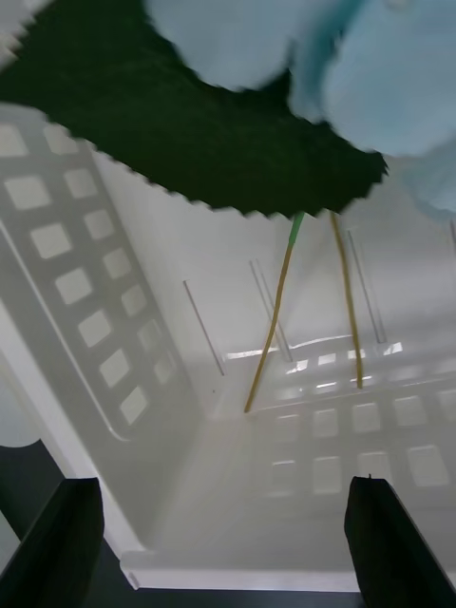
> Camera distance of the spot at column 149, row 263?
Its depth is about 24.7 cm.
> How far is the spot at column 277, row 294 from me, looking through this camera?
Looks like 23.4 cm.
> How far away does the spot at column 355, row 246 sit from the point where this was shot?
Maybe 21.2 cm.
